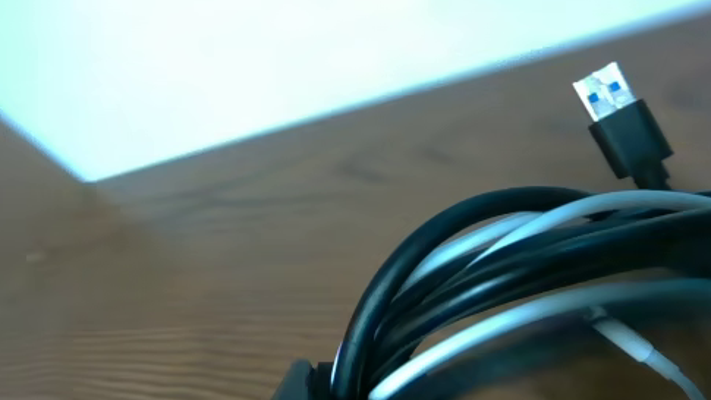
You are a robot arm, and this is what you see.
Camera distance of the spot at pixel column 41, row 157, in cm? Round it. 71 cm
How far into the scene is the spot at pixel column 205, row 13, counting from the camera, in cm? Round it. 50 cm
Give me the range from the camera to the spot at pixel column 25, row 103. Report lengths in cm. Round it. 65 cm
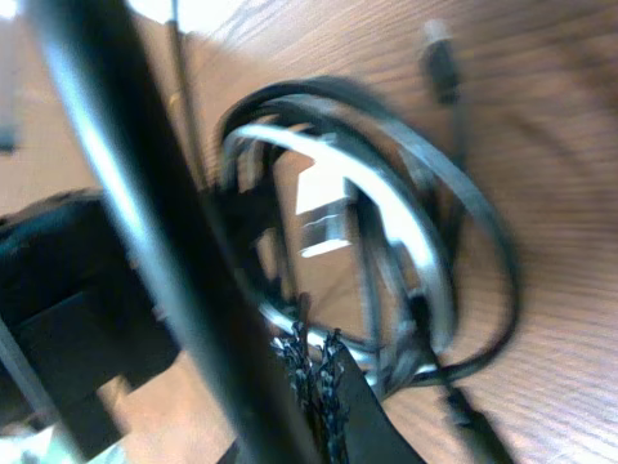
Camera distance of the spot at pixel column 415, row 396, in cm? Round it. 23 cm
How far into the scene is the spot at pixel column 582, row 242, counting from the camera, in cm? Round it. 17 cm
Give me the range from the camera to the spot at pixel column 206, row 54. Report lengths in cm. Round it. 70 cm
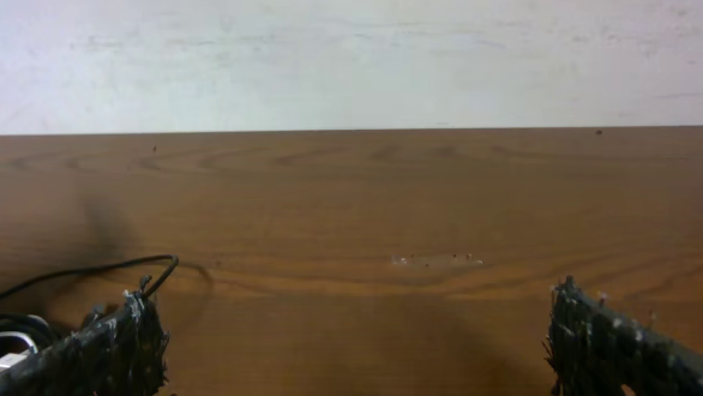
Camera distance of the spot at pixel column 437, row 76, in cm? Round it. 56 cm
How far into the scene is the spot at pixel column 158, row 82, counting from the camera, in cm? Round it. 58 cm
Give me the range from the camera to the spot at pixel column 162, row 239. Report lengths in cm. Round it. 40 cm
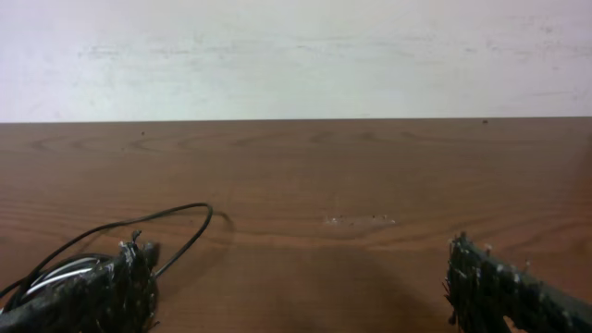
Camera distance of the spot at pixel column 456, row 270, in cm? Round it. 9 cm
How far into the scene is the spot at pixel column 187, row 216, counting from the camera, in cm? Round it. 37 cm
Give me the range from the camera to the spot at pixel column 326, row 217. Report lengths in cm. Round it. 36 cm
